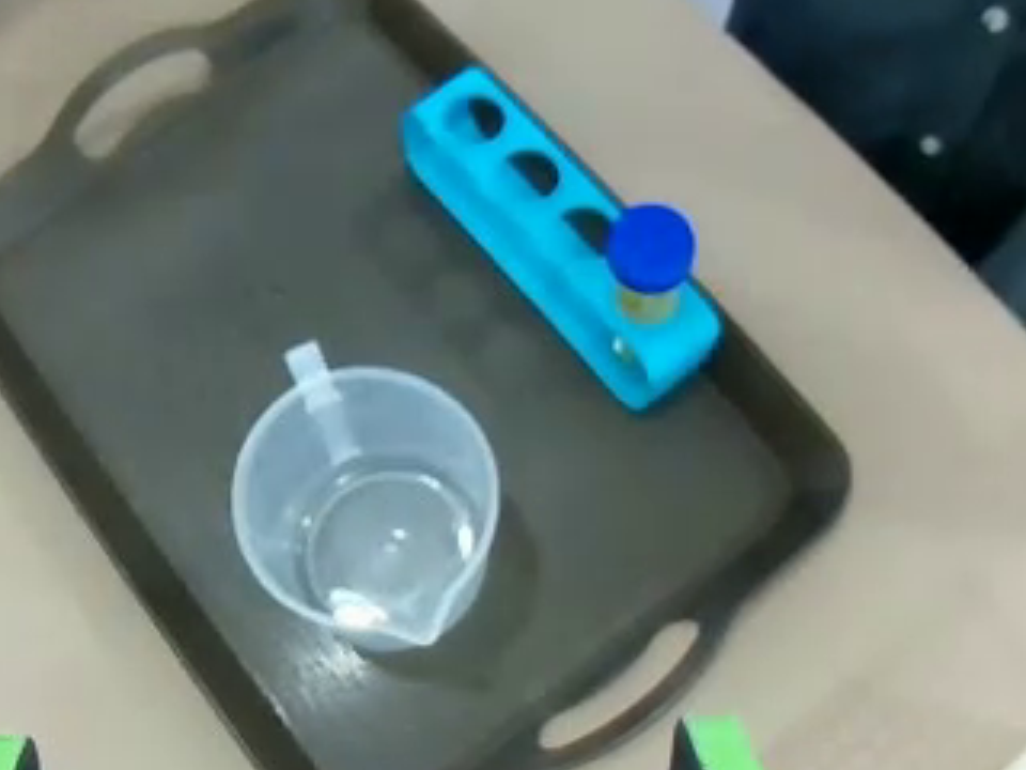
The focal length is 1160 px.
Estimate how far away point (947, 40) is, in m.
0.543
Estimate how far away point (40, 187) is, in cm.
59.0
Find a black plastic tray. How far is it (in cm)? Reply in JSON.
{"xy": [129, 287], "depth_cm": 57.7}
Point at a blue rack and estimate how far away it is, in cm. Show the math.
Pixel: (501, 174)
Endpoints: (431, 96), (688, 378)
Apparent span = √((688 − 431)² + (378 − 96)²) = 382 px
Physical span ≈ 17.4 cm
Distance = focal length × physical span ÷ apparent span = 1160 × 17.4 ÷ 382 = 52.8 cm
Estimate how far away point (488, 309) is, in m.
0.548
